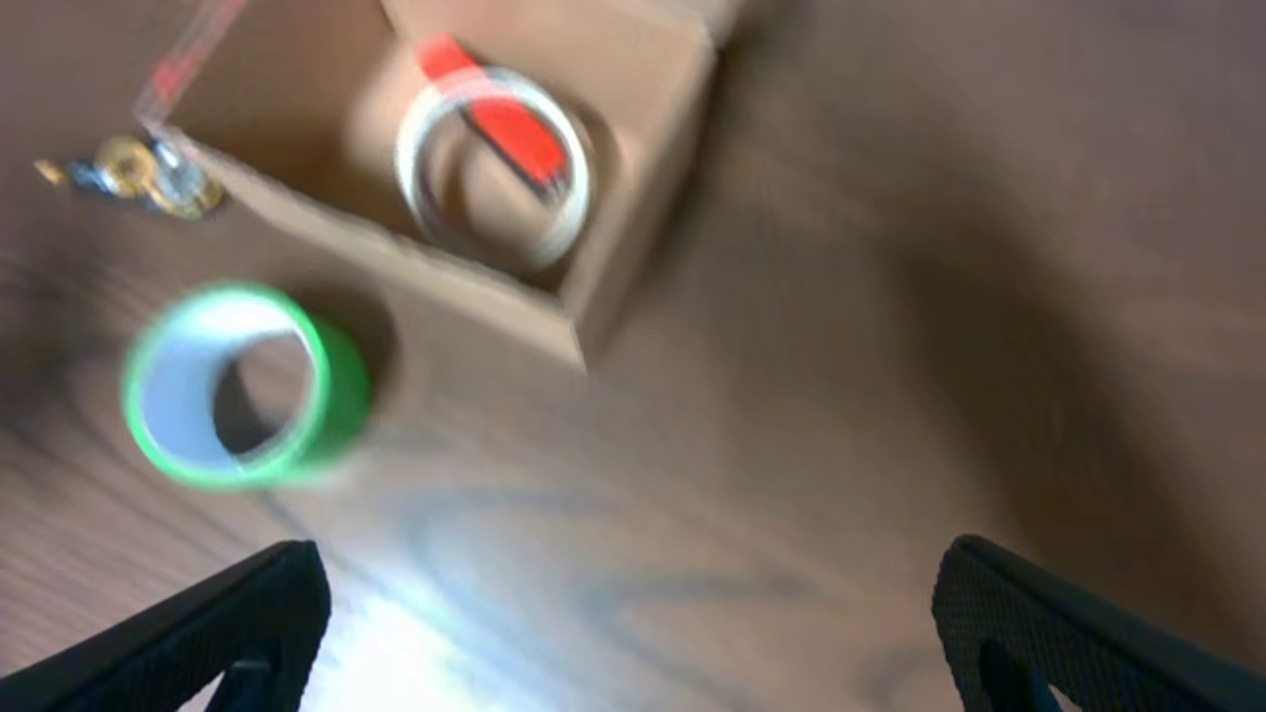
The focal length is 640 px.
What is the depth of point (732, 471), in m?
0.321
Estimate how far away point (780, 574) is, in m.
0.311
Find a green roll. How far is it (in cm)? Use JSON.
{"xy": [234, 315], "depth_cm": 30.1}
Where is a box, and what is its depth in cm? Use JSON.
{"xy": [287, 80], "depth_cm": 31.1}
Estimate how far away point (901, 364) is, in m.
0.333
